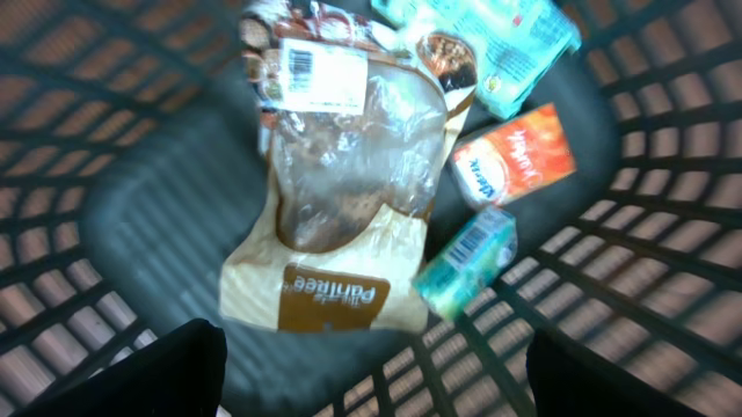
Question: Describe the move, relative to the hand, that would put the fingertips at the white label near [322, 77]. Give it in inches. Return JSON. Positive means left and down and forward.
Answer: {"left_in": 1.1, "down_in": -1.8, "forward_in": 6.4}

